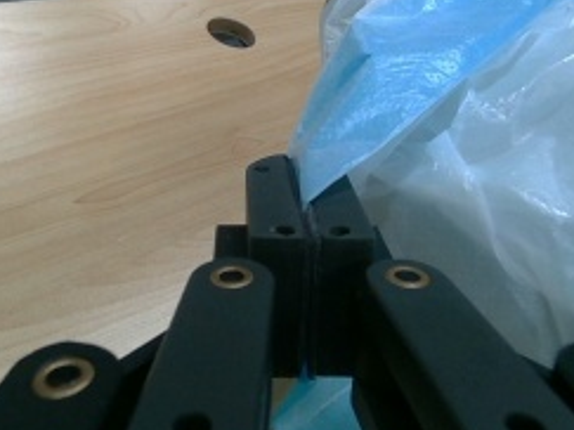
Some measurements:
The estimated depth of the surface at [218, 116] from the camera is 40.7 centimetres.
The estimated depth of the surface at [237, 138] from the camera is 39.9 centimetres.
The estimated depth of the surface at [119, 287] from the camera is 28.4 centimetres.
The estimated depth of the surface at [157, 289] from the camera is 29.2 centimetres.
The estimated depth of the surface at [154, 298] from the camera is 28.7 centimetres.
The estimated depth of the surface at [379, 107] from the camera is 10.7 centimetres.
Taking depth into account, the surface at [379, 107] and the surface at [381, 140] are 0.7 centimetres apart.
